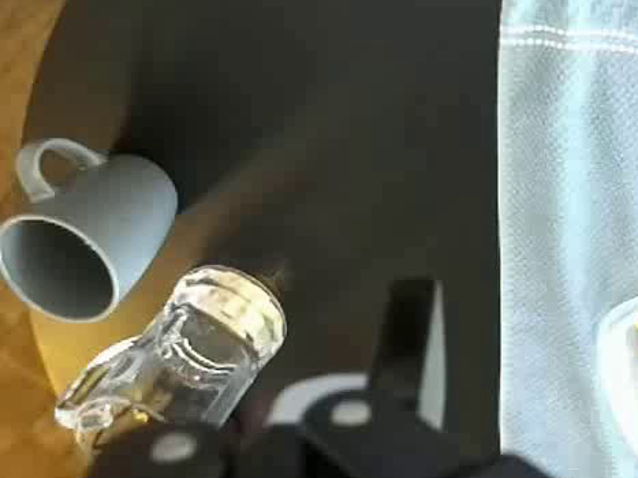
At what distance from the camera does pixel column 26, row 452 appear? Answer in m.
around 2.378 meters
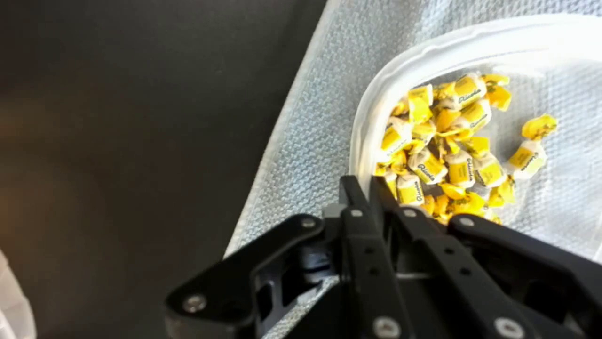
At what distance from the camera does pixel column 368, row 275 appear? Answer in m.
around 0.088 meters
